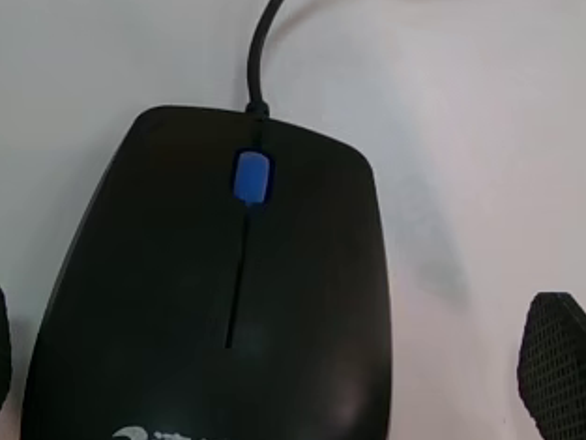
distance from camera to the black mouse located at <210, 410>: 5.0 inches
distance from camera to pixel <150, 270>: 5.6 inches
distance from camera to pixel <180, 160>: 6.3 inches
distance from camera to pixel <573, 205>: 8.4 inches
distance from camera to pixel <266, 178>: 6.2 inches
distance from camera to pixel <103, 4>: 8.2 inches
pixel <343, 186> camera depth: 6.5 inches
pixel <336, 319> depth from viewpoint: 5.7 inches
